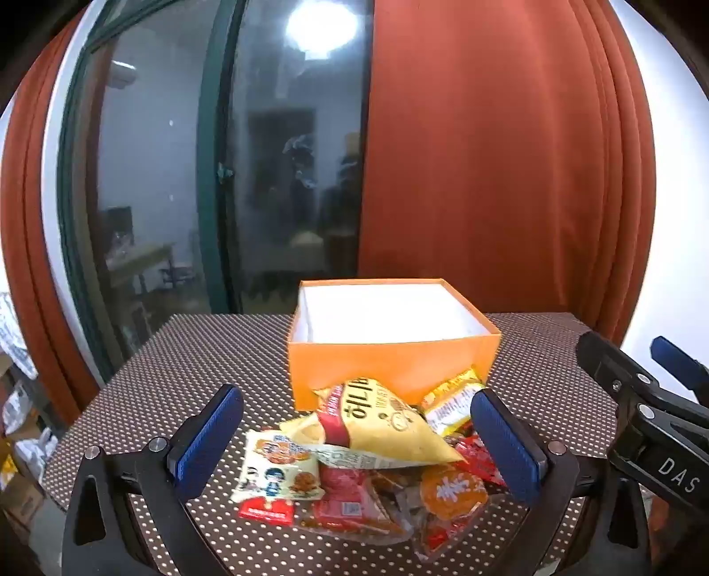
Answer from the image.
Report the depth value at the dotted tablecloth at pixel (x=177, y=380). Report lengths in metres. Answer: 0.388
Which lies at a shorter distance from the camera: the orange box at pixel (x=390, y=359) or the flat cartoon sachet at pixel (x=277, y=469)? Answer: flat cartoon sachet
Quick one: depth of the surface at (x=262, y=305) (metres)? Answer: 0.835
Given 0.4 m, is the surface at (x=257, y=189) nearer the camera than that? Answer: Nope.
What distance separates the surface at (x=358, y=85) from the camera (metres)? Answer: 0.556
What's the camera depth reading for the surface at (x=465, y=492) (metres)? Answer: 0.209
Is it the surface at (x=301, y=474) or the surface at (x=224, y=366) that's closer to the camera? Answer: surface at (x=301, y=474)
